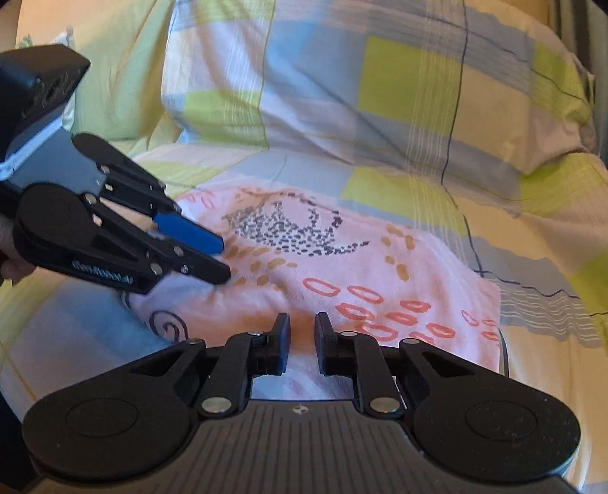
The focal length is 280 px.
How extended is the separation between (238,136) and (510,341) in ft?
1.689

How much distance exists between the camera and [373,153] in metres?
0.456

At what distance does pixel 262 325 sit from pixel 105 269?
8.8cm

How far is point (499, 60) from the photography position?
318 mm

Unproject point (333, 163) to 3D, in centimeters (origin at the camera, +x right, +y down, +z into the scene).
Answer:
(4.9, -15.7, 45.2)

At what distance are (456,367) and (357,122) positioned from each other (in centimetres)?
44.6

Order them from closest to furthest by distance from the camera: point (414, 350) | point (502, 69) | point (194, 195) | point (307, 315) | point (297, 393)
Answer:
point (414, 350) < point (297, 393) < point (307, 315) < point (194, 195) < point (502, 69)

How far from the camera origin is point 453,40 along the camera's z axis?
1.071 feet

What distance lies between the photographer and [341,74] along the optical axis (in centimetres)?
39.7

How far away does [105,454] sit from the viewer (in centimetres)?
3.3

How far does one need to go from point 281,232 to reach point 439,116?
37.7cm

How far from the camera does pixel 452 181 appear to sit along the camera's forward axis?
1.470 feet

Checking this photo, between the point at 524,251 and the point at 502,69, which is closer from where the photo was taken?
the point at 524,251

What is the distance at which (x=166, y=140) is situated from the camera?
1.817 ft

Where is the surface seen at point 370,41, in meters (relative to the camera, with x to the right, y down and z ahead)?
(0.110, -0.358, 0.362)

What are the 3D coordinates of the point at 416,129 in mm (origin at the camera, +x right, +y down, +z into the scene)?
(190, -218, 421)

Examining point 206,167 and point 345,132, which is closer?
point 206,167

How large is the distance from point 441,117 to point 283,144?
0.282 metres

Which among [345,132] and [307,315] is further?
[345,132]

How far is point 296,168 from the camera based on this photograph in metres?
0.414

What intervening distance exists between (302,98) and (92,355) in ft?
1.494

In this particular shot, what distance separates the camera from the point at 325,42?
37.3 centimetres

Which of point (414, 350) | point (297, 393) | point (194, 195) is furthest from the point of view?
point (194, 195)
